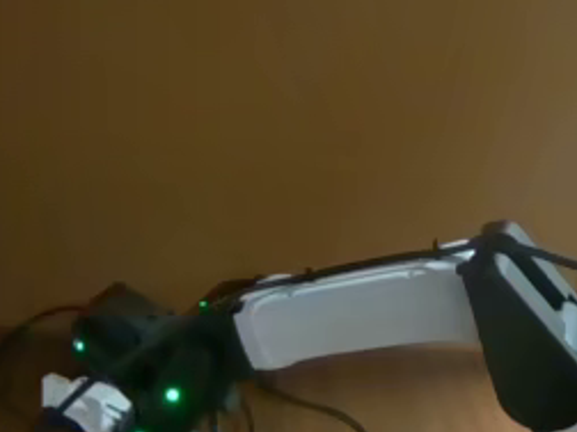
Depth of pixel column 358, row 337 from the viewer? approximately 20.4 in
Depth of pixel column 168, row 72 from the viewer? approximately 34.4 in
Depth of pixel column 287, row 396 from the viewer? approximately 36.4 in
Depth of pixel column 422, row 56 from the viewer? approximately 33.6 in
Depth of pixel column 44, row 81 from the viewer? approximately 34.8 in
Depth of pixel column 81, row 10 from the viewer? approximately 33.4 in
